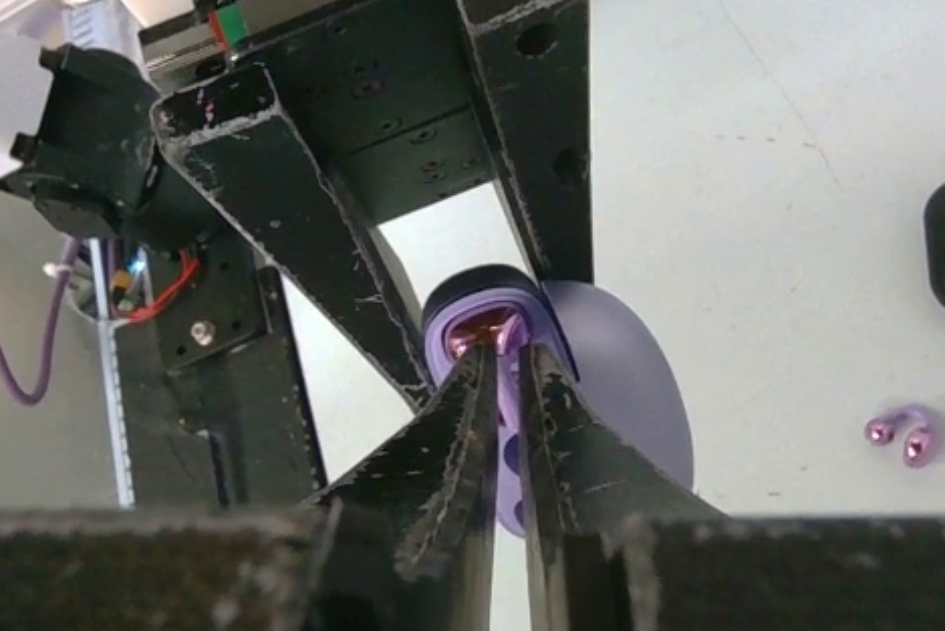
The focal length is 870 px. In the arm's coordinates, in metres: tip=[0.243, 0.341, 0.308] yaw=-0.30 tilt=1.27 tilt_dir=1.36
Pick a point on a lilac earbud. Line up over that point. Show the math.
Lilac earbud: at (909, 418)
Spot straight below the gripper: (698, 514)
Error right in the picture ≈ 0.098 m
Error up in the picture ≈ 0.038 m
Picture right, in the arm's axes = (cos(yaw), sin(yaw)) = (cos(-0.30), sin(-0.30)) = (0.955, -0.296)
Picture up, in the arm's axes = (-sin(yaw), cos(yaw)) = (0.296, 0.955)
Move = error right × picture right + error up × picture up = 0.098 × (0.955, -0.296) + 0.038 × (0.296, 0.955) = (0.105, 0.007) m
New position = tip + move = (0.243, 0.341) + (0.105, 0.007) = (0.348, 0.348) m
Length of the move = √(0.105² + 0.007²) = 0.105 m
Lined up before moving (within 0.02 m)? 0.105 ≥ 0.02, so no
